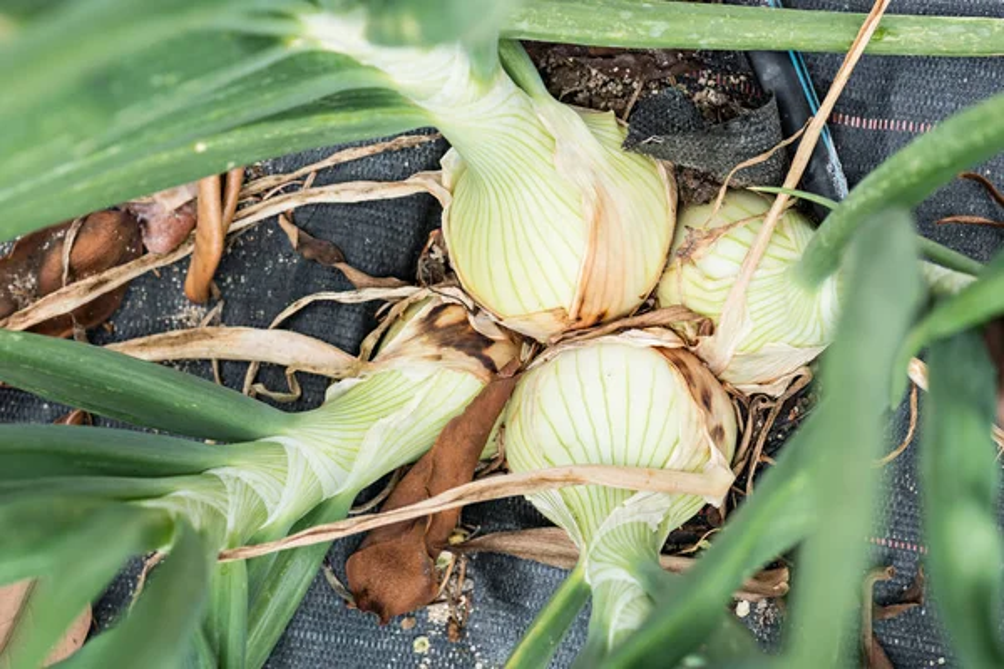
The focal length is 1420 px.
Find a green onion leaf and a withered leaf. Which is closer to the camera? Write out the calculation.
Green onion leaf: pixel (795, 462), depth ≈ 40.7 cm
Withered leaf: pixel (420, 539), depth ≈ 63.1 cm
Depths: 40.7 < 63.1
Closer to the camera: green onion leaf
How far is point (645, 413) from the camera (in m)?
0.566
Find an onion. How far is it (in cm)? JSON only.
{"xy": [529, 184], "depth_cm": 54.4}
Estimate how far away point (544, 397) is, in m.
0.580
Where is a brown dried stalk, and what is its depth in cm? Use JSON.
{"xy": [501, 490], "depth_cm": 54.5}
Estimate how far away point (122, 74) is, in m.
0.392
